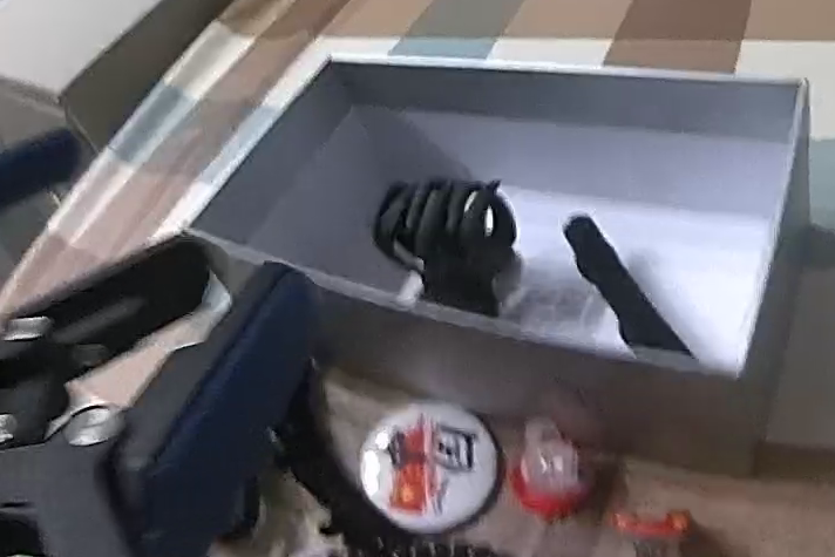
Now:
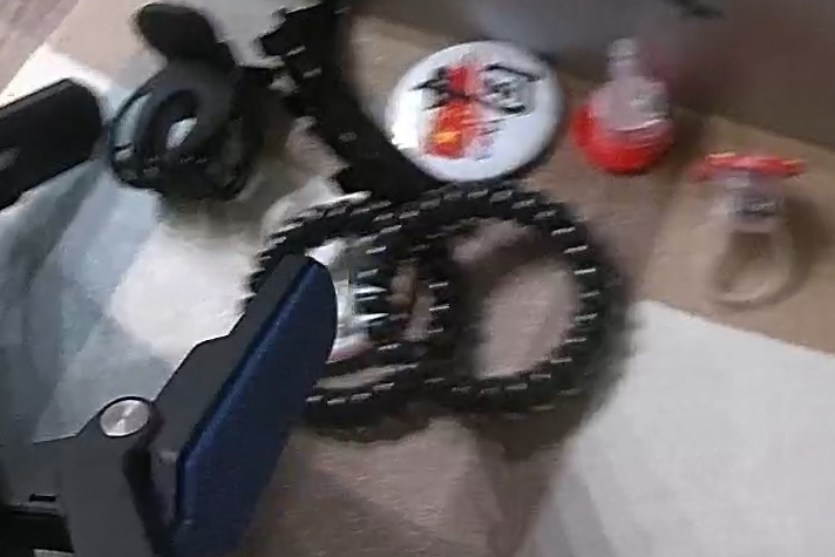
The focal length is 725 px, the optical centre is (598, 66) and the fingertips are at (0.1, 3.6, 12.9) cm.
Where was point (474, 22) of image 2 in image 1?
[421, 386]
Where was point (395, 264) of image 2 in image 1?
out of view
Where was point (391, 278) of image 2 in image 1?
out of view
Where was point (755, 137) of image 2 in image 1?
[662, 478]
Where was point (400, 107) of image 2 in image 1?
[368, 466]
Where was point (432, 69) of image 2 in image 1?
[391, 432]
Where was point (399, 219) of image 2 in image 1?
out of view
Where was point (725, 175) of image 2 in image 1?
[630, 534]
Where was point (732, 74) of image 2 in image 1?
[639, 428]
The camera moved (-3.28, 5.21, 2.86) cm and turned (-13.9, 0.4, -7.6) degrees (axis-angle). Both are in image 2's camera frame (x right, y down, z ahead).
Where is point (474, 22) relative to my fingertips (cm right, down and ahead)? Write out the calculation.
Same point in image 1: (421, 386)
Lens distortion: too large to triangulate
Estimated depth ≈ 19.3 cm
Right of the camera = (x − centre x) × depth ÷ focal length = (474 − 598) × 19.3 ÷ 725 = -3.3 cm
Down from the camera = (y − centre y) × depth ÷ focal length = (22 − 66) × 19.3 ÷ 725 = -1.2 cm
From the fingertips = (right, down, depth) − fingertips = (-3.3, -1.2, 19.3) − (0.1, 3.6, 12.9) = (-3.4, -4.8, 6.4) cm
Would the fingertips close on that exact spot? no
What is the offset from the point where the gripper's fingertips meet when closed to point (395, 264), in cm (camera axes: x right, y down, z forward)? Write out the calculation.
Same point in image 1: out of view, so can't triangulate
Estimated depth ≈ 14.4 cm
Right of the camera ≈ -4.3 cm
Down from the camera ≈ 4.2 cm
From the fingertips = (right, down, depth) − fingertips = (-4.3, 4.2, 14.4) − (0.1, 3.6, 12.9) = (-4.4, 0.6, 1.5) cm
Would the fingertips close on that exact spot? maybe
